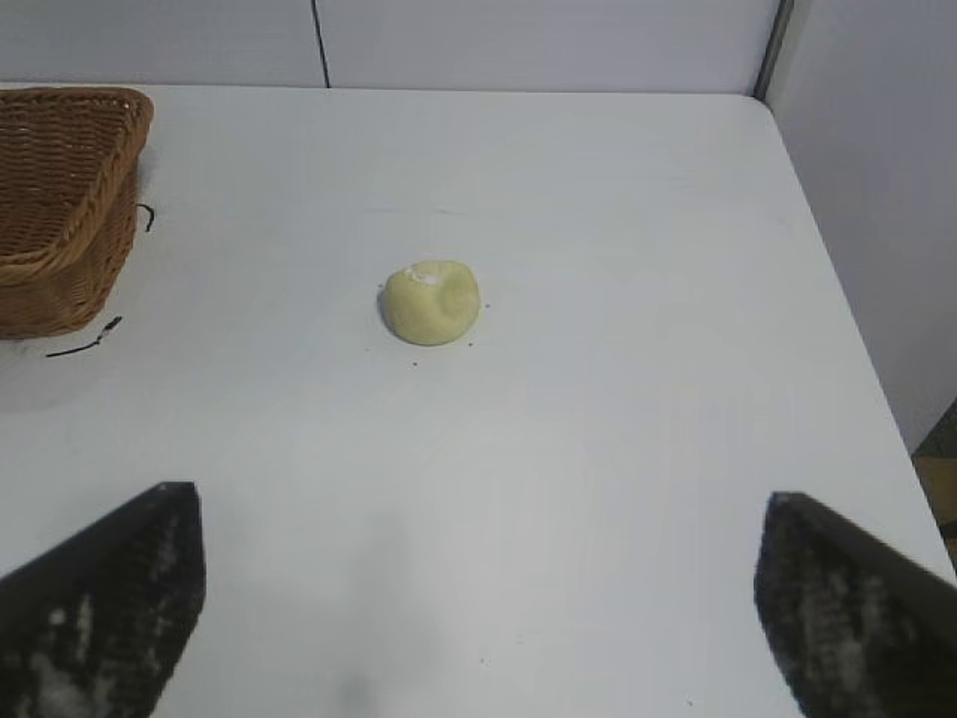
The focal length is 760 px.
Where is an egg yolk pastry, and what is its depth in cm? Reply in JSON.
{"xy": [432, 302], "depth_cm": 45.4}
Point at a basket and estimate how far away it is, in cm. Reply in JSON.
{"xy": [68, 284], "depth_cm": 44.5}
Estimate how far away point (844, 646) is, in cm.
9.8
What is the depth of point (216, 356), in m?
0.466
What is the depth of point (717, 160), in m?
0.598
